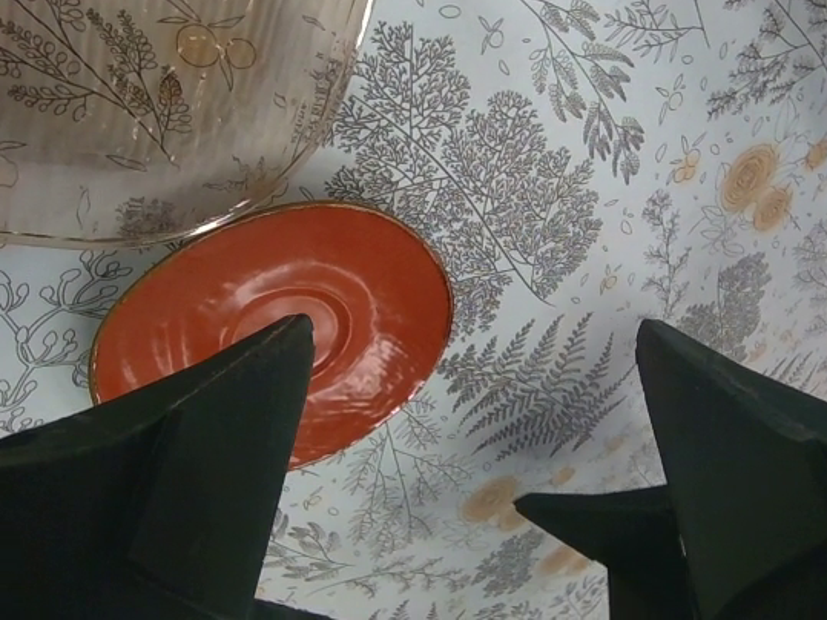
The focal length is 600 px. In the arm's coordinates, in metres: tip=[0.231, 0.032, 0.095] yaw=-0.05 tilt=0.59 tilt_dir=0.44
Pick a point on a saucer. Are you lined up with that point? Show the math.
Saucer: at (339, 263)
Spot straight below the gripper: (375, 215)
Offset right in the image ≈ -0.013 m
Offset up in the image ≈ -0.017 m
Image right, in the arm's axes = (cos(yaw), sin(yaw)) = (cos(-0.05), sin(-0.05)) = (0.999, -0.050)
Image up, in the arm's axes = (-sin(yaw), cos(yaw)) = (0.050, 0.999)
Move = offset right × image right + offset up × image up = -0.013 × (0.999, -0.050) + (-0.017) × (0.050, 0.999) = (-0.014, -0.016) m
New position = tip + move = (0.231, 0.032) + (-0.014, -0.016) = (0.217, 0.016) m
Length of the move = √((-0.014)² + (-0.016)²) = 0.021 m
Lined up (within 0.02 m)? 0.021 ≥ 0.02, so no
